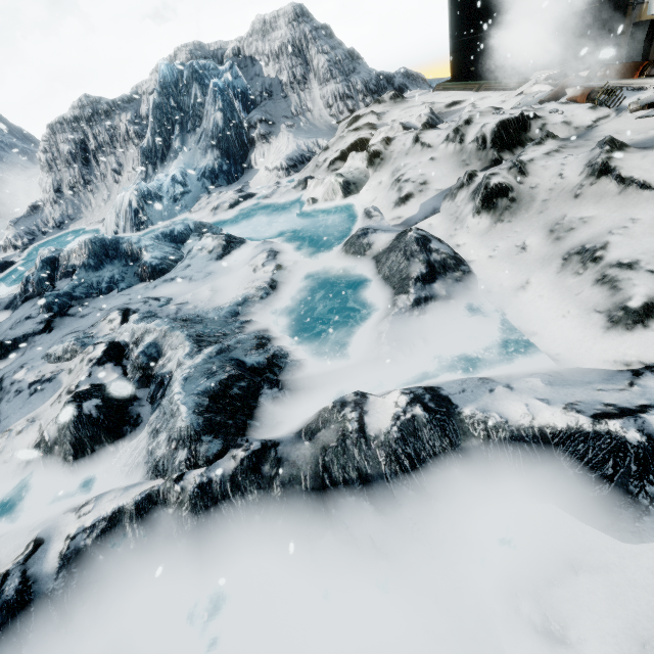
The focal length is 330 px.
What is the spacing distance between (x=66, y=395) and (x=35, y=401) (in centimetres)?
100

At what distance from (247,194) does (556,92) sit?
924 cm

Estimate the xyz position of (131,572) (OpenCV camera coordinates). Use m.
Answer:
(-1.79, 2.24, 2.99)

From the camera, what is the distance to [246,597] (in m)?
2.72

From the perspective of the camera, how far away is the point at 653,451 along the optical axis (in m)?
2.29

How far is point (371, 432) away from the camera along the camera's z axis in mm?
3002

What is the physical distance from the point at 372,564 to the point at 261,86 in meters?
20.0

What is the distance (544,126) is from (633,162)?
2954 mm

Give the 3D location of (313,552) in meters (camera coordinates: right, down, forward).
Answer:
(-0.12, 1.89, 2.75)

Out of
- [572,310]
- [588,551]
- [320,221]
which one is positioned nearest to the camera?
[588,551]

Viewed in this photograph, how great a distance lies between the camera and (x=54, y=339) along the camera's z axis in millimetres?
6832

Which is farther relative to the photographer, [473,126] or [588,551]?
[473,126]

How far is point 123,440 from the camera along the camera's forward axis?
411 centimetres

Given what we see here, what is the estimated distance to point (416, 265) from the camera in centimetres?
492

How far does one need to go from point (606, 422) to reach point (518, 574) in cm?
130

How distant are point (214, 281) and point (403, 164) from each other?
5423mm

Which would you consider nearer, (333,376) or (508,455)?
(508,455)

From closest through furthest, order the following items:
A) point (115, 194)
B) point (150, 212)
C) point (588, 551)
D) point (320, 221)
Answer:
point (588, 551) → point (320, 221) → point (150, 212) → point (115, 194)

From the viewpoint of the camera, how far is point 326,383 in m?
4.08

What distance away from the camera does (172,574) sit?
2928 mm

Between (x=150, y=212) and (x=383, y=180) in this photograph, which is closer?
(x=383, y=180)

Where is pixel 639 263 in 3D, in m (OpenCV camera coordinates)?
(3.21, -0.66, 3.36)

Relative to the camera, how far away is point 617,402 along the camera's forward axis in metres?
2.69
